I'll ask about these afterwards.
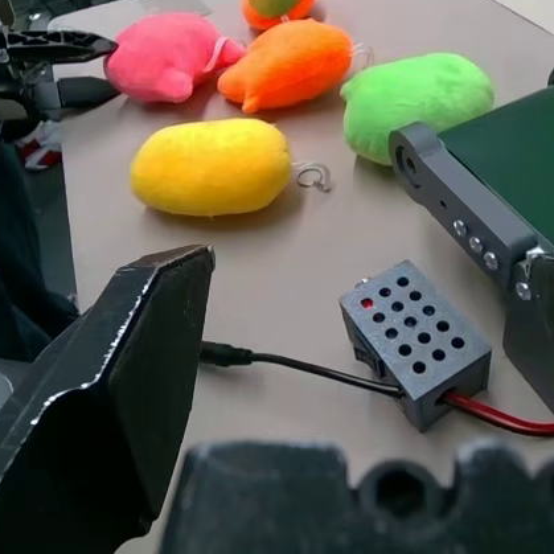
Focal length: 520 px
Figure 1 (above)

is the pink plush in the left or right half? left
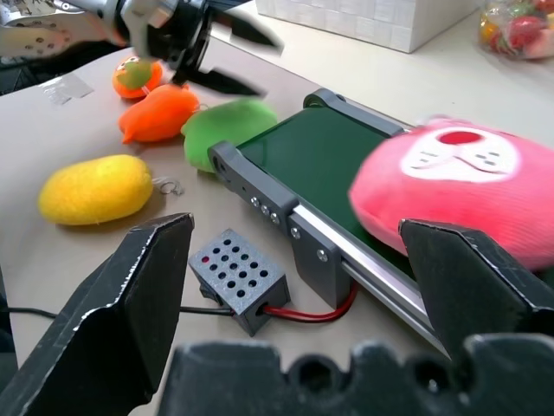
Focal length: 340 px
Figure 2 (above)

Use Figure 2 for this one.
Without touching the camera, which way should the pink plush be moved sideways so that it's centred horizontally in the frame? left
